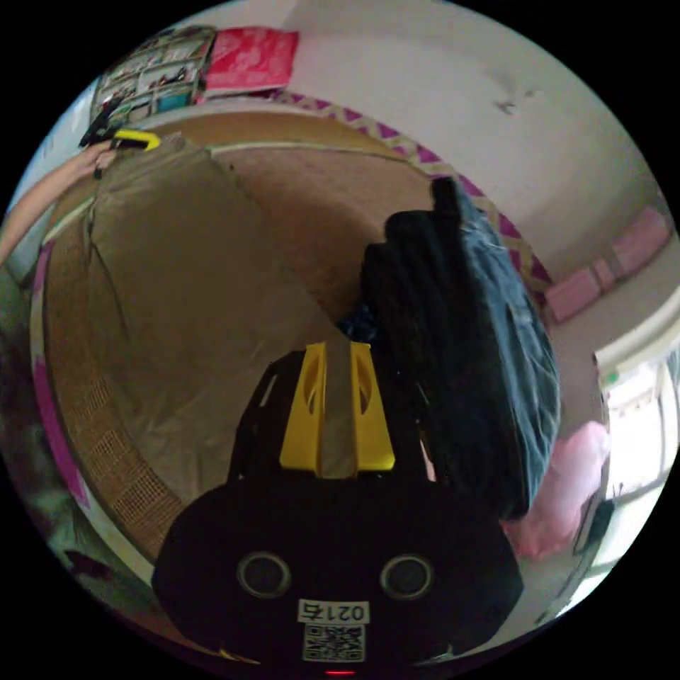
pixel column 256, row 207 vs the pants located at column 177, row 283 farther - pixel column 256, row 207
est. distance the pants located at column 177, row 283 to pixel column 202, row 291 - 50 mm
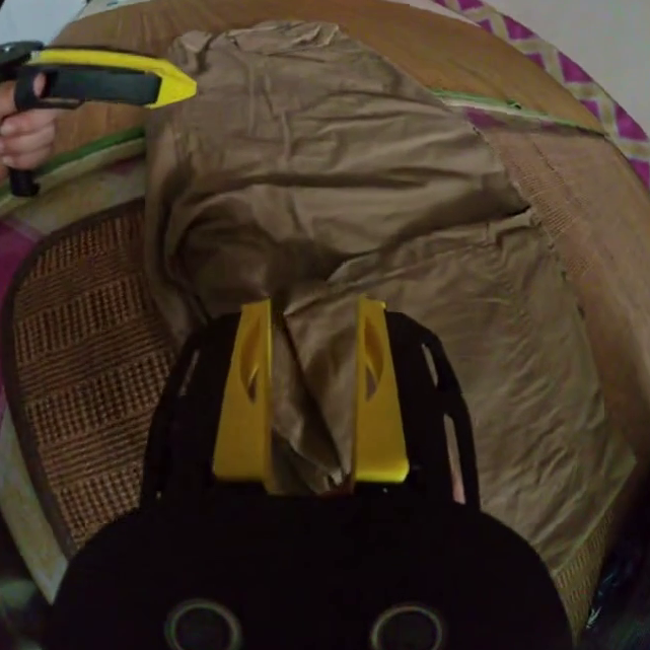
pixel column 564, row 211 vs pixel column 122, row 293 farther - pixel column 564, row 211
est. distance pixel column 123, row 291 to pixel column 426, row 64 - 751 mm
